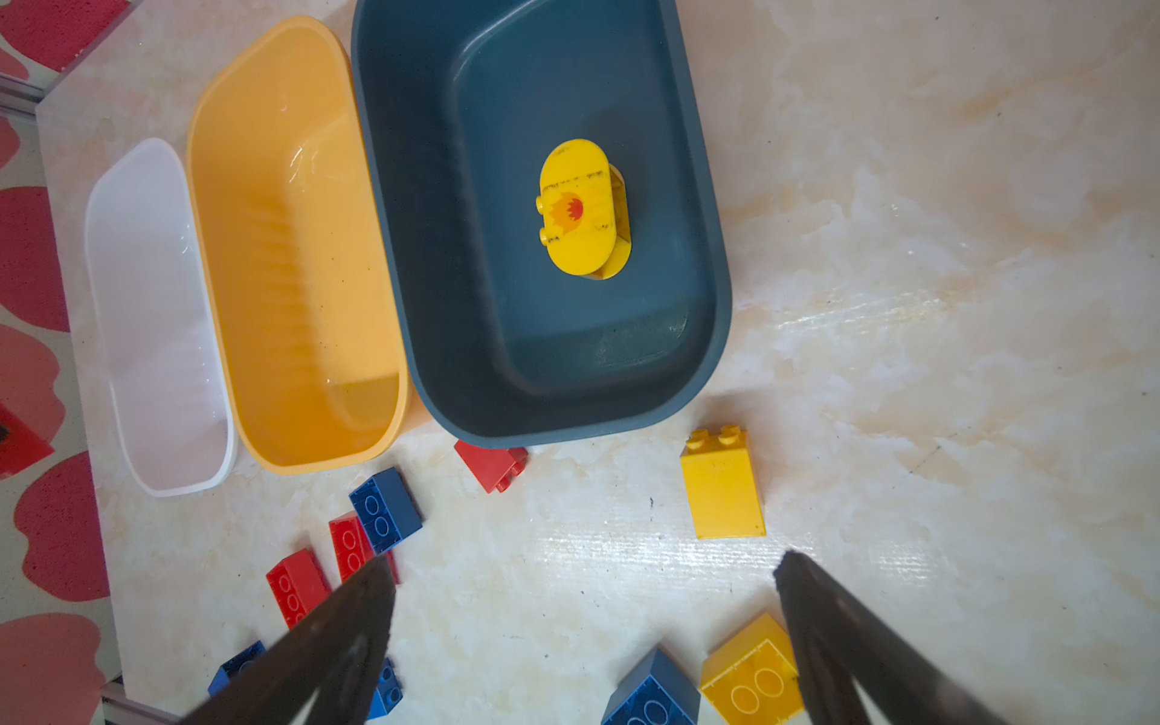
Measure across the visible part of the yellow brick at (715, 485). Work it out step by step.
Real span ≈ 3.1 cm
Opposite edges: (687, 492), (754, 478)
Span in the image = √((754 - 687)² + (492 - 478)²) = 68 px
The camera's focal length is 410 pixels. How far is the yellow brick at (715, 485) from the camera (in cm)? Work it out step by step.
Depth = focal length × real span / span in the image = 410 × 3.1 / 68 = 18.7 cm
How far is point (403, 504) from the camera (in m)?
0.295
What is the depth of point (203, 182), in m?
0.284
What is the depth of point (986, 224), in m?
0.173
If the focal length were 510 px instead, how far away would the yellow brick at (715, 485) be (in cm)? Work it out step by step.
Depth = focal length × real span / span in the image = 510 × 3.1 / 68 = 23.2 cm
